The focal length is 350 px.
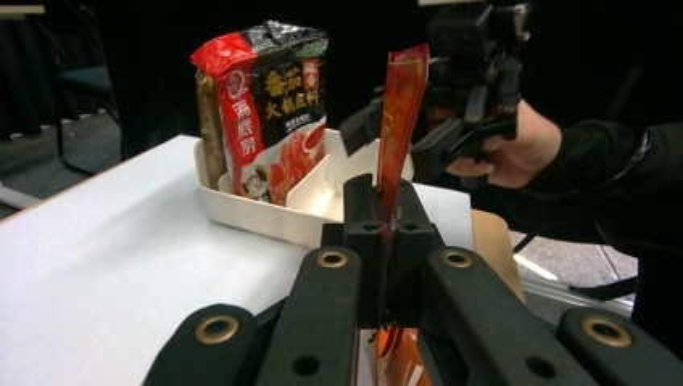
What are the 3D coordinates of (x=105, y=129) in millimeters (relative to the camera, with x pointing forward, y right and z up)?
(2082, -1417, 385)

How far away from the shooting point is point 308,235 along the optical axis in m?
0.372

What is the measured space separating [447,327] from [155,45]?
1448mm

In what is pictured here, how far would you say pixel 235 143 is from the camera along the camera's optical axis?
14.00 inches

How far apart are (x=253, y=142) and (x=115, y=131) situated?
7.071ft

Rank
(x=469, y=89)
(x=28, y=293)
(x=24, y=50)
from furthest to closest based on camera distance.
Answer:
1. (x=24, y=50)
2. (x=28, y=293)
3. (x=469, y=89)

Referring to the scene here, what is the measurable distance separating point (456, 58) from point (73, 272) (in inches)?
15.19

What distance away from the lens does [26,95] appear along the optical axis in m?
1.873

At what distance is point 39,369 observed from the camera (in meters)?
0.245

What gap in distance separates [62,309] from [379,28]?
37.94 inches

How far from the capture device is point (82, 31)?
4.336 feet

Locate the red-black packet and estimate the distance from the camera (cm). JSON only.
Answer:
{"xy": [269, 103], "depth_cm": 35.9}

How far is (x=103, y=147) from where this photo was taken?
6.203ft

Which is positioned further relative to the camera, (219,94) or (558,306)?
(558,306)

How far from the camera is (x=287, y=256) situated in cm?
37.3

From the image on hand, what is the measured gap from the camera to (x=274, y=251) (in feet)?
1.238

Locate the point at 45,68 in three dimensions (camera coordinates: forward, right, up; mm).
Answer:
(1933, -1648, 699)

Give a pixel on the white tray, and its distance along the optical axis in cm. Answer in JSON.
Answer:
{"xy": [242, 211], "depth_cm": 37.8}

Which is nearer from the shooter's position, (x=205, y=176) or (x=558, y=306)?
(x=205, y=176)
